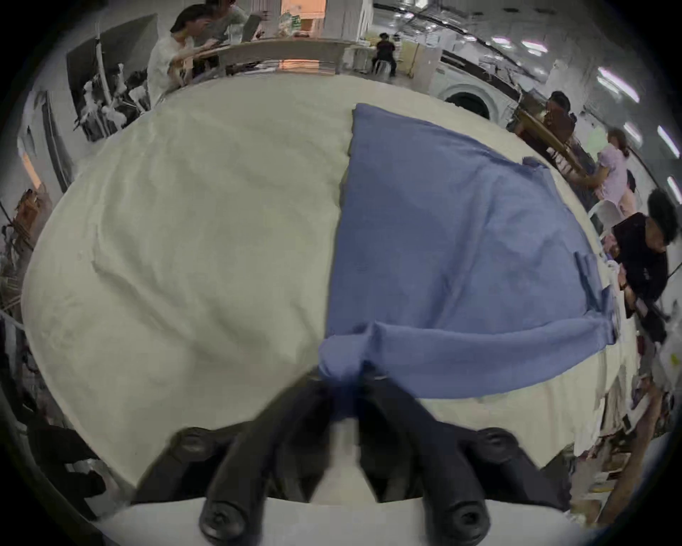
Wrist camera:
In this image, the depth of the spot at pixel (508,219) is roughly 0.217 metres.
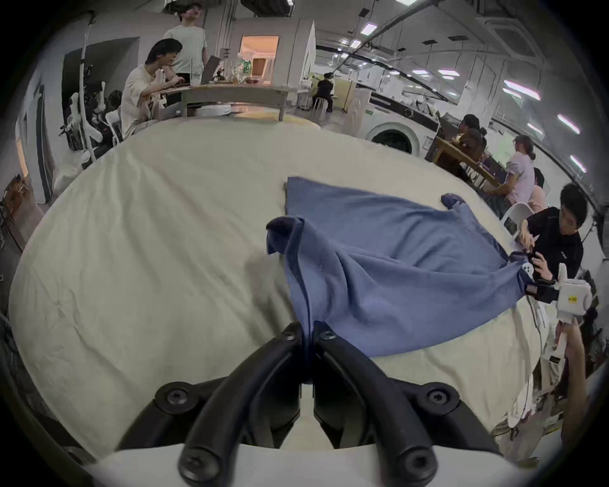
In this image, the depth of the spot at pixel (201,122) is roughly 0.601 metres.
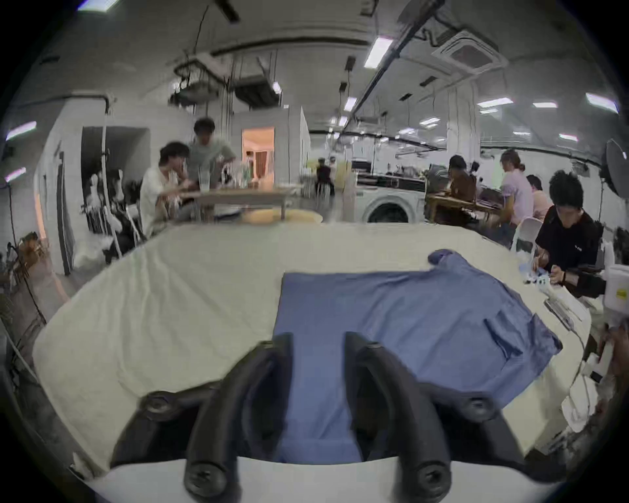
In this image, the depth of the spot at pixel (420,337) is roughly 0.285 metres.
